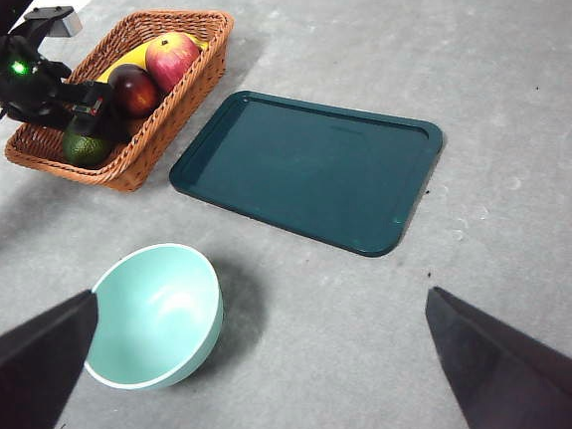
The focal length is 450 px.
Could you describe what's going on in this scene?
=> A basket of fruit, an empty dark green tray and an empty mint-green bowl sit on a grey surface. A black mechanical device with a small green light reaches over the basket from the left. Two dark, blurry gripper fingers show at the lower edges of the view.
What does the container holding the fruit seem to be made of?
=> Woven wicker, or something like it
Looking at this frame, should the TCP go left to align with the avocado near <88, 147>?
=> Yes.
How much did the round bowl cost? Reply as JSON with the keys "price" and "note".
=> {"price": null, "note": "The photo doesn't show what the bowl cost, so I can't tell."}
